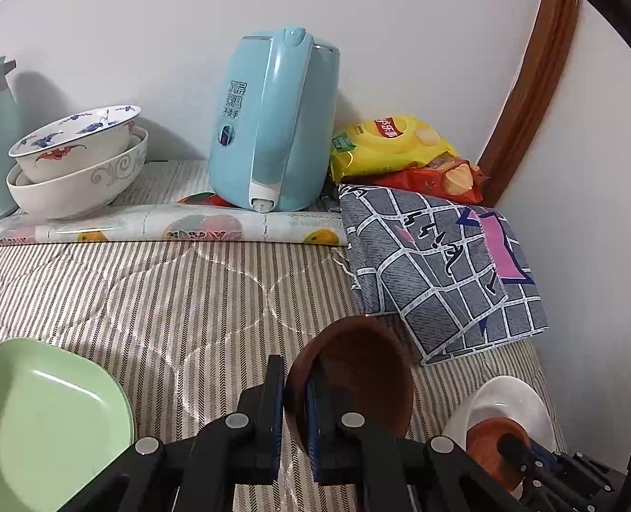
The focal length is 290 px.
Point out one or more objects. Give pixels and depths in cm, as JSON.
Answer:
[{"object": "rolled fruit-print mat", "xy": [146, 229], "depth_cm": 25.2}, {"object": "folded grey checked cloth", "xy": [443, 265], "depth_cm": 28.9}, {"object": "blue kettle", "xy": [273, 123], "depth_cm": 20.9}, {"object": "dark brown bowl", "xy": [358, 378], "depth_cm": 13.2}]

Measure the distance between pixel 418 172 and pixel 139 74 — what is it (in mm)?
406

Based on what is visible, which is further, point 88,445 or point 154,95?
point 154,95

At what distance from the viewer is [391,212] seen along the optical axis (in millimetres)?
289

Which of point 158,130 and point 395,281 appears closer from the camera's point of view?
point 395,281

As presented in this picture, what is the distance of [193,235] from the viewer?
0.268 m

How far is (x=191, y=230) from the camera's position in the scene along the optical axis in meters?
0.266

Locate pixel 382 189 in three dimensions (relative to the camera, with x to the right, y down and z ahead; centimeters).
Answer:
(7.1, -7.1, 29.8)

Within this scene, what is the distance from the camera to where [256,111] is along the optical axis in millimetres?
249

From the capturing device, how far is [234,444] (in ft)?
0.209

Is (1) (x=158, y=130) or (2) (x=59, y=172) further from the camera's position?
(1) (x=158, y=130)

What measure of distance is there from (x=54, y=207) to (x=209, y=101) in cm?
25.4

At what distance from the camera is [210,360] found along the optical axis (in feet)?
0.654

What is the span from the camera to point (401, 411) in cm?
12.3

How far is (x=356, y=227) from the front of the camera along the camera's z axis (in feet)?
0.899

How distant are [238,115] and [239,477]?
294mm

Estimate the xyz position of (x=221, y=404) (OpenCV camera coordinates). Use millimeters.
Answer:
(-66, 104, 178)

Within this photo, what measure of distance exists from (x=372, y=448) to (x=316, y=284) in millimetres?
220
